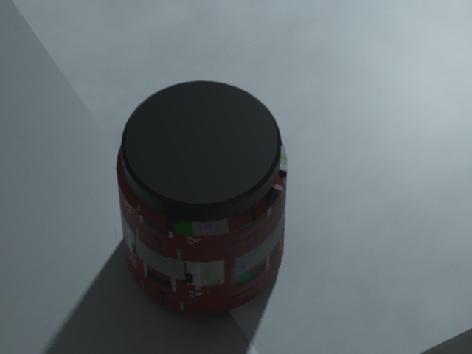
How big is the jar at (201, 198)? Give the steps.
True size ≈ 12.5 cm
Endpoints: (201, 80), (201, 313)
Size in the image = 313 − 80 = 233 px
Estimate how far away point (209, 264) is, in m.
0.834
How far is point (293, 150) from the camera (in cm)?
94.3
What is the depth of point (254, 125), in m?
0.826
